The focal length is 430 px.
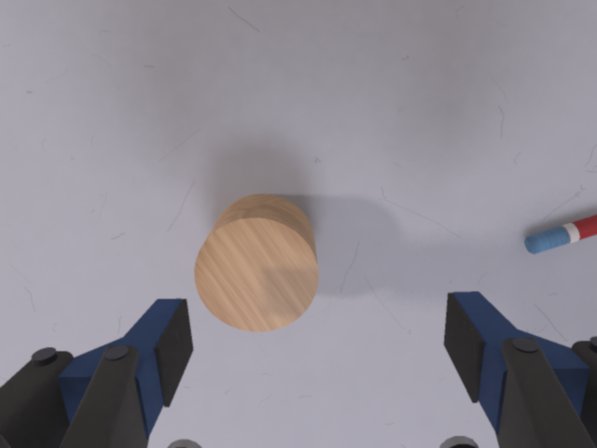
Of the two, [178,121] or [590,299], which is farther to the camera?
[590,299]

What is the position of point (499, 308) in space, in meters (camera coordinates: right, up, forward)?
(0.083, -0.035, 0.180)

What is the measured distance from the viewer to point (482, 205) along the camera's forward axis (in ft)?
0.55

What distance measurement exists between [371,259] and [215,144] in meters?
0.07

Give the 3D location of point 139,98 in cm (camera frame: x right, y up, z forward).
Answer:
(-5.6, 4.5, 15.4)

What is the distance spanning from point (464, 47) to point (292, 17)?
6.0 cm

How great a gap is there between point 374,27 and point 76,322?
164 mm

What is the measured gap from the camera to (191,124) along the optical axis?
0.515 feet

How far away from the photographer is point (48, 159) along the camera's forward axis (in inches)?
6.32

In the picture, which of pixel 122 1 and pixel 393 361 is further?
pixel 393 361

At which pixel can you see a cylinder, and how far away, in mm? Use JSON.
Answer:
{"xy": [258, 264], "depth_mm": 139}

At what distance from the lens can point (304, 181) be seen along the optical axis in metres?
0.16

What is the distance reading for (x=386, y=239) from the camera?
17.0cm

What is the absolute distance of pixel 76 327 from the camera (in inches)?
7.16

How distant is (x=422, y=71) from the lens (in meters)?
0.15

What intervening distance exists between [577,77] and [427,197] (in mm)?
65

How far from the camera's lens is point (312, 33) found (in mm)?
148
